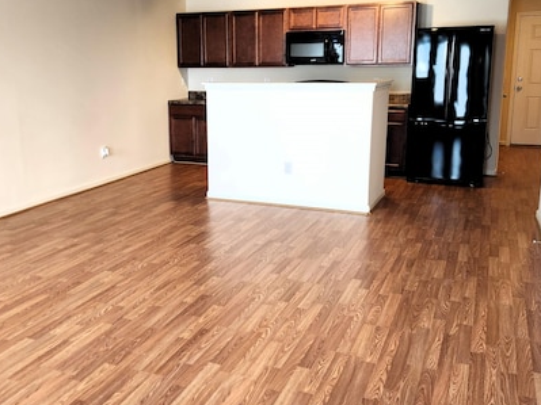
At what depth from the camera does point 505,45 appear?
6140 millimetres

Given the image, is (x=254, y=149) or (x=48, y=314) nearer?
(x=48, y=314)

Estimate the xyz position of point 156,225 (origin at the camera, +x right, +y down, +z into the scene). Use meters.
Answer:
(-0.98, 0.20, 4.59)

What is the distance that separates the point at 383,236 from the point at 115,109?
363 centimetres

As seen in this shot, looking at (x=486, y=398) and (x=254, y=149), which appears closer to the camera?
(x=486, y=398)

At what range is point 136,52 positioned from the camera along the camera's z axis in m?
6.55

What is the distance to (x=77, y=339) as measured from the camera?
270 cm

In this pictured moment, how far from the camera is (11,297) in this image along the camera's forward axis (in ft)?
10.4

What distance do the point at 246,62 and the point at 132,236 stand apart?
12.0 ft

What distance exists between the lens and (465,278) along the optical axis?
3.52 meters

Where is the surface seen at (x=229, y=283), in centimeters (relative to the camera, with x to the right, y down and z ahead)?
(-26, 51, 340)

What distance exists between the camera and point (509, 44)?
27.7 feet

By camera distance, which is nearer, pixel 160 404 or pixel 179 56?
pixel 160 404

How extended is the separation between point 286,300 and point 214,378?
2.91ft

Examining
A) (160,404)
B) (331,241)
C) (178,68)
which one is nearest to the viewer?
(160,404)

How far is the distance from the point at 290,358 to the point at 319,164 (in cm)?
273

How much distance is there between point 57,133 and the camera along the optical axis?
539 cm

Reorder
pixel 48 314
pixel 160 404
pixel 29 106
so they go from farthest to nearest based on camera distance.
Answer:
pixel 29 106 > pixel 48 314 > pixel 160 404

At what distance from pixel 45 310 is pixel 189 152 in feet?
15.1

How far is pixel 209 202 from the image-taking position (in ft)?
17.7

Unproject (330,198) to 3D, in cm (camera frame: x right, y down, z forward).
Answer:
(56, -4, 509)

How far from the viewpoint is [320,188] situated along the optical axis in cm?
511

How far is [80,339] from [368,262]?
199 centimetres
